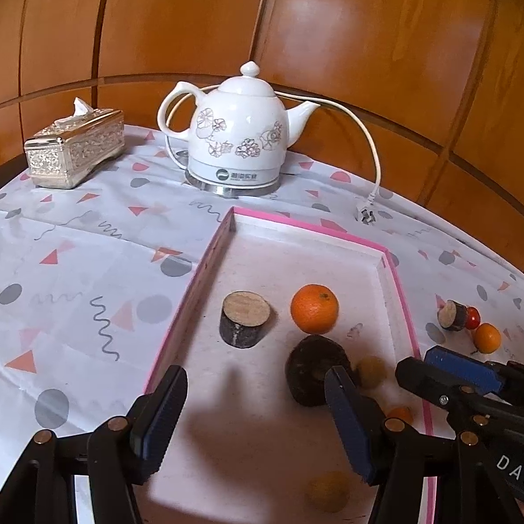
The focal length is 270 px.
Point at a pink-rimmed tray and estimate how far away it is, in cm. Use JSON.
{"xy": [226, 493], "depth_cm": 12.9}
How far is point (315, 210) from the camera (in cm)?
33.9
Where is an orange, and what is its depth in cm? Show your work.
Location: (314, 305)
Edges: (290, 308), (338, 308)
Apparent size = 338 - 290 = 48 px
Real size ≈ 3.7 cm
Depth = focal length × real size / apparent size = 270 × 3.7 / 48 = 20.8 cm
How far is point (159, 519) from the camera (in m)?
0.109
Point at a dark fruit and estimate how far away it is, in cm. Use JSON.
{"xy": [317, 353], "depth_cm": 17.4}
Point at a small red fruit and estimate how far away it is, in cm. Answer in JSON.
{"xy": [472, 313], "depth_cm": 26.9}
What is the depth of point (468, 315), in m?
0.271
